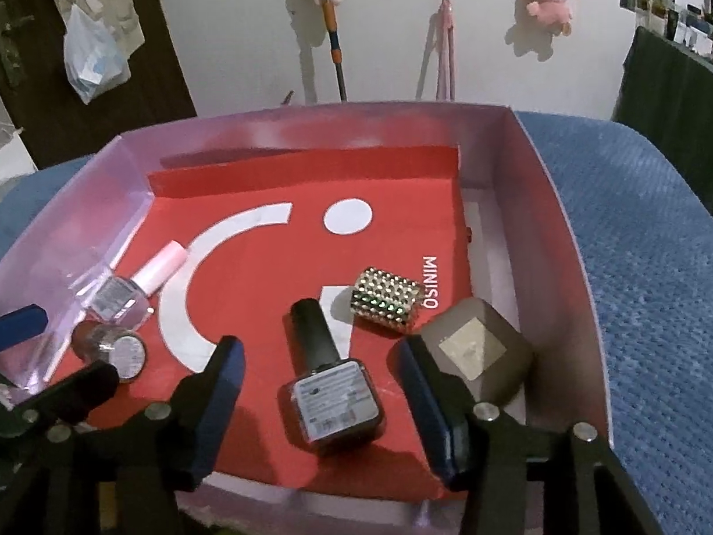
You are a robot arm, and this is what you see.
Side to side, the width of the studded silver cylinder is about 32 mm.
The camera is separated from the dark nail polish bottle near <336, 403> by 134 mm.
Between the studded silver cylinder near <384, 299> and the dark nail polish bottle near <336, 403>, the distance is 54 mm.
